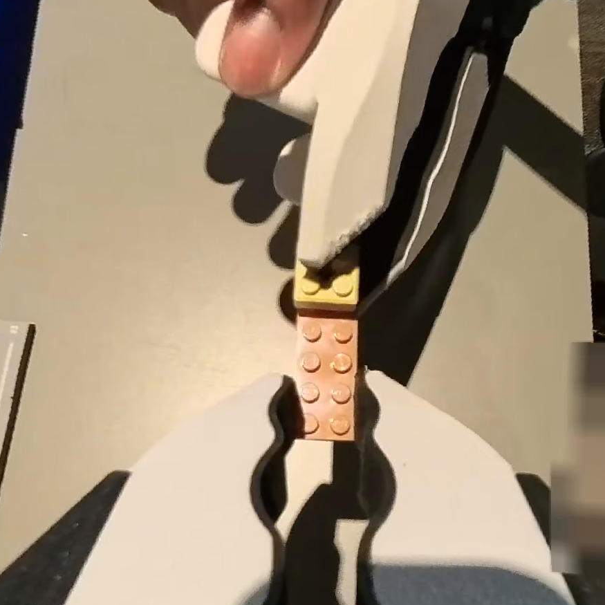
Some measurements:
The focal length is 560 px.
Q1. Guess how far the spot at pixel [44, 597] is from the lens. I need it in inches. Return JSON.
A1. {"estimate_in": 2.6}

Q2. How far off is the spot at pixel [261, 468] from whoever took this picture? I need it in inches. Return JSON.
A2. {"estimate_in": 3.6}

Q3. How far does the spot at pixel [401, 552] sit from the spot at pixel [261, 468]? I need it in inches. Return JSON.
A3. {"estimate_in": 1.2}

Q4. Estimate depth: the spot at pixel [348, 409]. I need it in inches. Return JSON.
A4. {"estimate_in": 5.4}

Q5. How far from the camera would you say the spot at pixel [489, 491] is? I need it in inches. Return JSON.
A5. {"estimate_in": 3.3}

